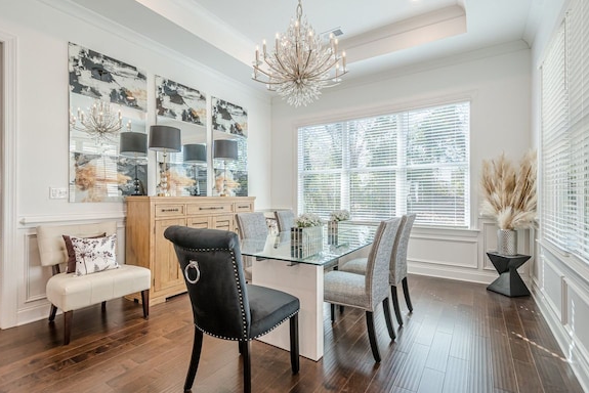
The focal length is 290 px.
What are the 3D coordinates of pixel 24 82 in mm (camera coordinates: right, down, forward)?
(-2446, -1032, 2721)

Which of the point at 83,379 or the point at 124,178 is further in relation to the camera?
the point at 124,178

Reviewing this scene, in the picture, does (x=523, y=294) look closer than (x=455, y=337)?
No

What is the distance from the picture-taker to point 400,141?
453 cm

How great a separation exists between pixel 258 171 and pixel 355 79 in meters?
2.33

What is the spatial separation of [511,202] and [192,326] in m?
3.73

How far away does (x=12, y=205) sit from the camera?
263 centimetres

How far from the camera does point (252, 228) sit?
314cm

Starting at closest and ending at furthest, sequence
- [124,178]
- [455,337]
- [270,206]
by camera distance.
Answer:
[455,337]
[124,178]
[270,206]

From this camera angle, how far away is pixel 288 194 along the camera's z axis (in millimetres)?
5648

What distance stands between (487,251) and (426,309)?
154cm

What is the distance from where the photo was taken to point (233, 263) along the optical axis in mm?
1495

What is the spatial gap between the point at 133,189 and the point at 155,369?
7.27ft

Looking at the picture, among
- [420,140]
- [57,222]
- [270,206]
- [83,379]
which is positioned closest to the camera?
[83,379]

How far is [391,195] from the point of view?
459cm

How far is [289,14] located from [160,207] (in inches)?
110

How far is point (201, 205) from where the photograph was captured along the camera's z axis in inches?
147

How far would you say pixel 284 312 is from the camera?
71.2 inches

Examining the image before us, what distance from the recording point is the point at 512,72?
3.77m

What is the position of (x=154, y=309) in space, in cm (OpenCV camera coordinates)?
(-147, 119, 308)

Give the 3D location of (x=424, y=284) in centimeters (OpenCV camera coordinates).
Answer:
(173, 117, 387)

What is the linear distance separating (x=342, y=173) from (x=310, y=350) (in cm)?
342

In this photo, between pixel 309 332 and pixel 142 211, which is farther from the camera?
pixel 142 211
